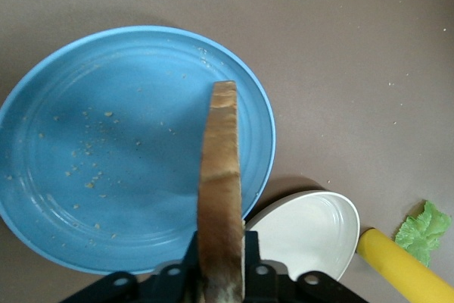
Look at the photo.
the crumbed plate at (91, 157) forward separation from the fingertips along the gripper's axis = 0.05 m.
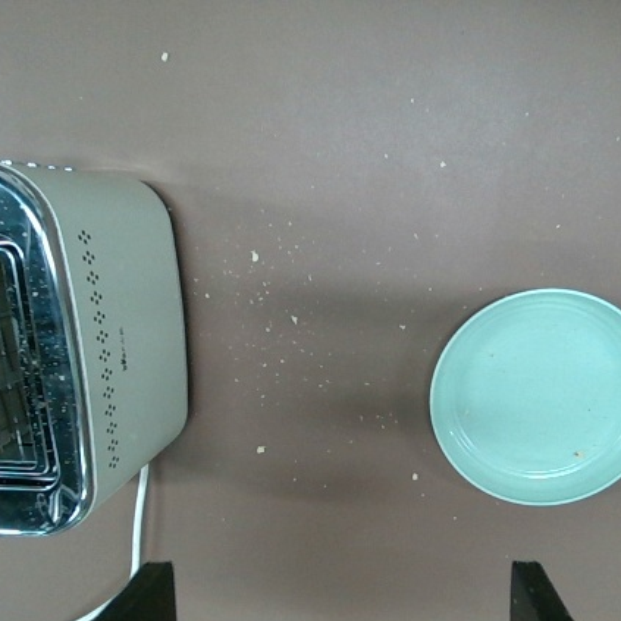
the mint-green plate at (548, 395) forward separation from the fingertips along the gripper's axis = 0.35 m.
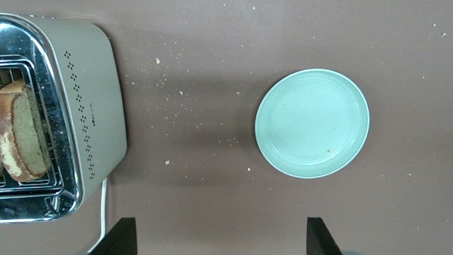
the toaster at (75, 119) forward separation from the fingertips along the gripper's axis = 0.18 m.
